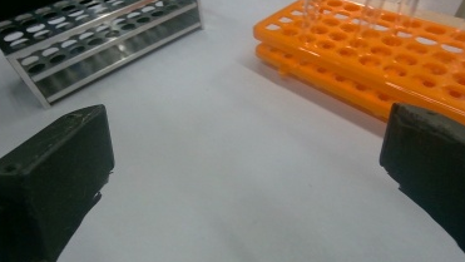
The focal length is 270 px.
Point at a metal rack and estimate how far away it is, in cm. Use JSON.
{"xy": [63, 33], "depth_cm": 28.9}
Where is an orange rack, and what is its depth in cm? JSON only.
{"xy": [421, 65], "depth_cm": 23.3}
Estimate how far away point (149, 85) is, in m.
0.327
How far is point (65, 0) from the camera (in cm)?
35.6
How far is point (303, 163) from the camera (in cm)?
23.1
